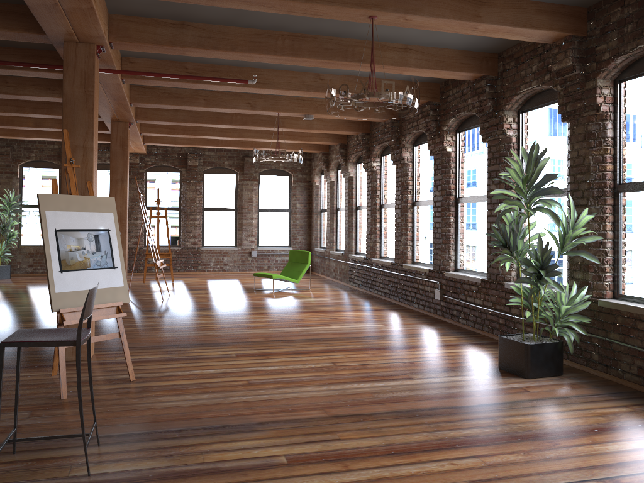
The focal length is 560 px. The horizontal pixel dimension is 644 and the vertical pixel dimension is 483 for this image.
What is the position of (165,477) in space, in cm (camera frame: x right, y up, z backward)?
(-82, -138, -294)

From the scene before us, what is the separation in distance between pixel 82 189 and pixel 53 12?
1.62 meters

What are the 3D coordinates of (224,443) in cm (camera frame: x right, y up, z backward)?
(-59, -139, -339)

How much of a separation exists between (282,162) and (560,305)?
17.8 feet

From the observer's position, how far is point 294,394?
438 cm

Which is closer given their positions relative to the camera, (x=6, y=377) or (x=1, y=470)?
(x=1, y=470)

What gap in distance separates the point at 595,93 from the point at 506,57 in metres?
1.58

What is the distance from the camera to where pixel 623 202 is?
502cm

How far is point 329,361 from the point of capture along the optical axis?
17.9ft

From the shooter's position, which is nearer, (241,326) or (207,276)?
(241,326)

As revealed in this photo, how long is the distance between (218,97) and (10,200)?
787 centimetres

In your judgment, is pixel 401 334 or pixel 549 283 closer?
pixel 549 283

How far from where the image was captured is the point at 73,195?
468 cm

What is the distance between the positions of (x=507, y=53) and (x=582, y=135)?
1629 mm

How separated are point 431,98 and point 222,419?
566cm

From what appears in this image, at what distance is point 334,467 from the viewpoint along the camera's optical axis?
308 centimetres

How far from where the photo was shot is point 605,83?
16.7 feet

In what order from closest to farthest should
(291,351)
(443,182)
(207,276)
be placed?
1. (291,351)
2. (443,182)
3. (207,276)

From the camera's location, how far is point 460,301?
740cm

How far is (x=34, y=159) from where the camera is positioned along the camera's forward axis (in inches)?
538

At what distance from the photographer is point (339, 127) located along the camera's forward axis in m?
10.7

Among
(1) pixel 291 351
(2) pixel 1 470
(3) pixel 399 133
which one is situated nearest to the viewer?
(2) pixel 1 470

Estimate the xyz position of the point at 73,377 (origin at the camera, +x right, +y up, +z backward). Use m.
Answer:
(-2.15, -1.39, -4.81)
